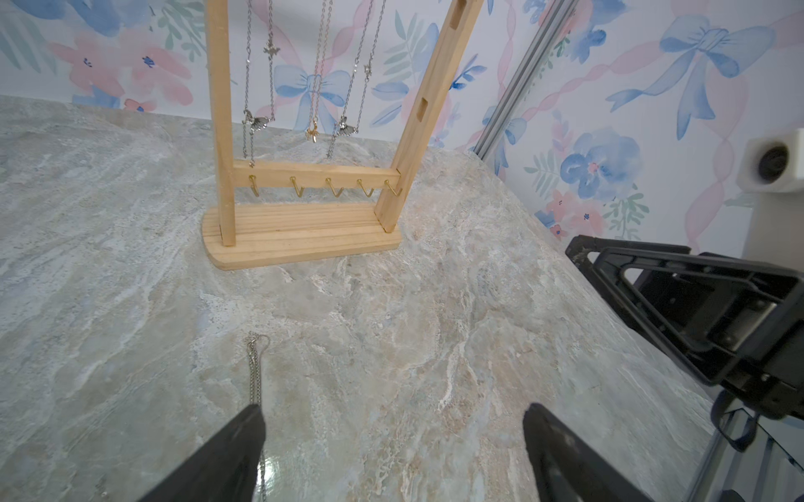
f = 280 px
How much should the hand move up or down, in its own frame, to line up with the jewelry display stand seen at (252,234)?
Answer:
down 1.6 inches
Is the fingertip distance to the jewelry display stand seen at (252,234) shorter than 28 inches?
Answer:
yep
